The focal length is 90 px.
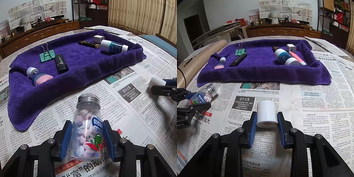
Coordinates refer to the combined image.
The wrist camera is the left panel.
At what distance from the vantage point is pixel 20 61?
0.667ft

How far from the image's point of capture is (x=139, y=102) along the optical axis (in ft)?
0.485

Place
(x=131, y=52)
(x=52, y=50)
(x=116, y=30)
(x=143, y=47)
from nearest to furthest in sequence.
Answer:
(x=131, y=52) → (x=52, y=50) → (x=143, y=47) → (x=116, y=30)

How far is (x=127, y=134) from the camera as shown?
112 millimetres

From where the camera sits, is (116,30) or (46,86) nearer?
(46,86)

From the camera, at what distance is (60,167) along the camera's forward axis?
0.269 feet

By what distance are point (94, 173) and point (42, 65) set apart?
0.825 feet

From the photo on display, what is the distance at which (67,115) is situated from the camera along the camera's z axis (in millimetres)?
133

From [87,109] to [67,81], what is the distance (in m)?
0.060

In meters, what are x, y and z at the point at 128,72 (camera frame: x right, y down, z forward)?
(0.093, -0.038, 0.204)

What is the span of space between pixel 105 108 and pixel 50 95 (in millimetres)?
88

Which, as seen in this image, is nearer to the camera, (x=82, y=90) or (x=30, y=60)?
(x=82, y=90)

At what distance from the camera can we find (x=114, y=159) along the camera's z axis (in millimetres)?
58

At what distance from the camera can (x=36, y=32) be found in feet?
4.778

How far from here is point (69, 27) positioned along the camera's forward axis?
1.813 metres

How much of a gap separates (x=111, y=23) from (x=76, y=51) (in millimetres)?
2913

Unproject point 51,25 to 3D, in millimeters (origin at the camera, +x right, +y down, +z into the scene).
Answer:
(-770, -1377, 1579)
